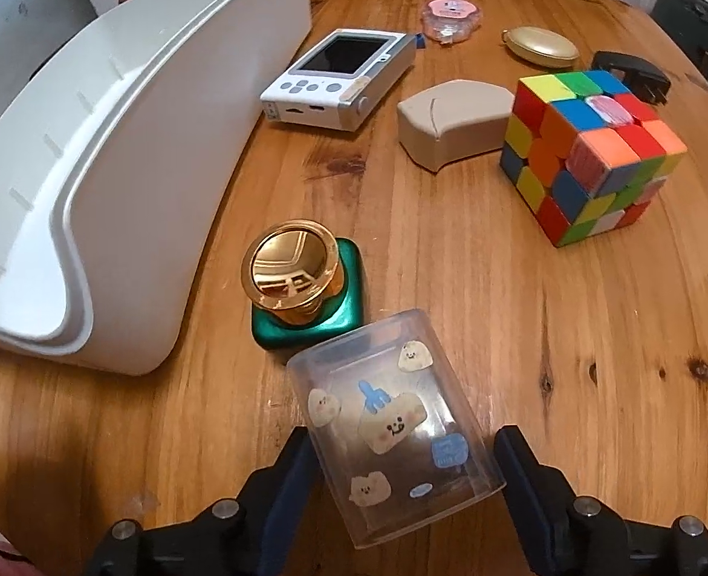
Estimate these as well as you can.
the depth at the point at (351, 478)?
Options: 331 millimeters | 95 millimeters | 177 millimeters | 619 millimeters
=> 95 millimeters
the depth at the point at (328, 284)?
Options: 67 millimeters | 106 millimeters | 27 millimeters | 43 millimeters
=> 106 millimeters
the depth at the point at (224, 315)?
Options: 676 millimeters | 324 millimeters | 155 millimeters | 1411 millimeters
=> 155 millimeters
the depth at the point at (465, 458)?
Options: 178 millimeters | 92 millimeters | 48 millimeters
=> 92 millimeters
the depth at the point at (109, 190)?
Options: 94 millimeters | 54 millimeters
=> 94 millimeters
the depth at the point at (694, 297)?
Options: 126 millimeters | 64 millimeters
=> 126 millimeters
